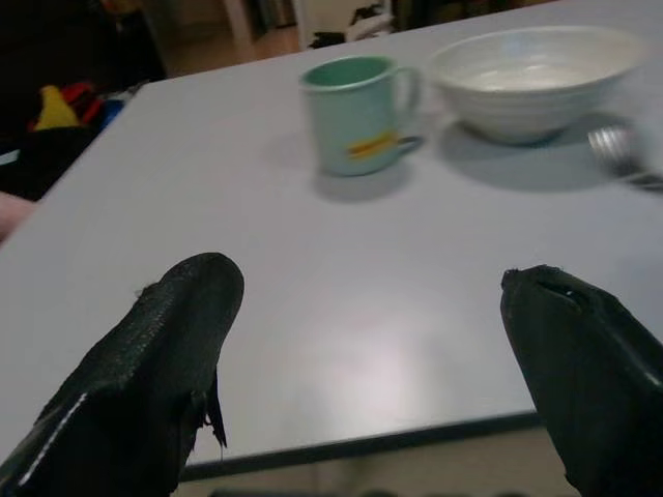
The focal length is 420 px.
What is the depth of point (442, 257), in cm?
28.8
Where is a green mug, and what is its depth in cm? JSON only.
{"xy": [357, 123], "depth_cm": 34.7}
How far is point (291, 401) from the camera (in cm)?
22.6
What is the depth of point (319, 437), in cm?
20.8
